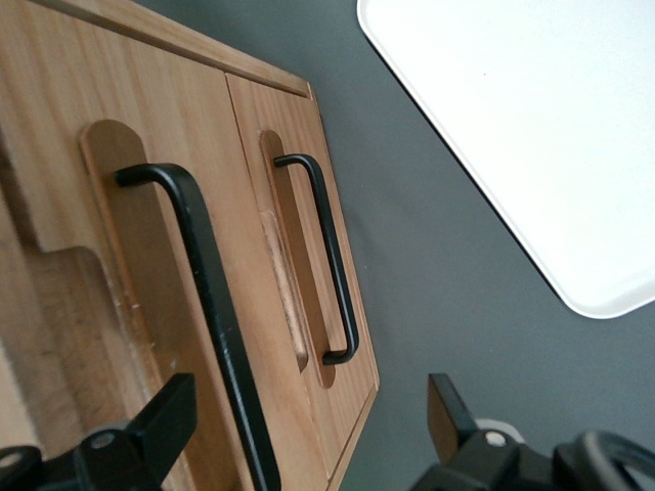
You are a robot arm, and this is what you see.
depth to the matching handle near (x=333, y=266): 30 centimetres
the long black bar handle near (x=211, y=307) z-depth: 15 centimetres
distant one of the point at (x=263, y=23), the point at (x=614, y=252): the point at (x=263, y=23)
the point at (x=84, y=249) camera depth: 14 centimetres
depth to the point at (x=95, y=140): 15 centimetres
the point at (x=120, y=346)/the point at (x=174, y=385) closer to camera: the point at (x=174, y=385)
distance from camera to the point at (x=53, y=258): 13 centimetres
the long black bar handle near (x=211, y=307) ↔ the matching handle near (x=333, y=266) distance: 16 centimetres
